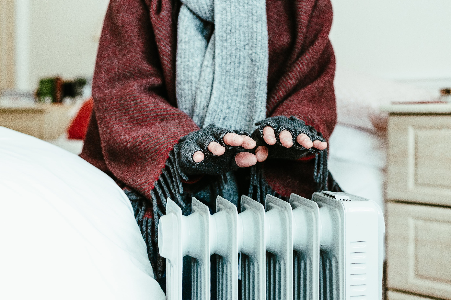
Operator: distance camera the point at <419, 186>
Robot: Approx. 888 millimetres.
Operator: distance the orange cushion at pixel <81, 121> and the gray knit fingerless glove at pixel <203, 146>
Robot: Approx. 1145 millimetres.
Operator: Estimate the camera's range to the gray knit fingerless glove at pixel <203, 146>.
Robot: Approx. 652 millimetres.
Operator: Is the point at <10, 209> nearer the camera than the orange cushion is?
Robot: Yes.
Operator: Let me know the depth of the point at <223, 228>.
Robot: Approx. 649 millimetres.
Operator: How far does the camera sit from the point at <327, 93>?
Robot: Approx. 828 millimetres.
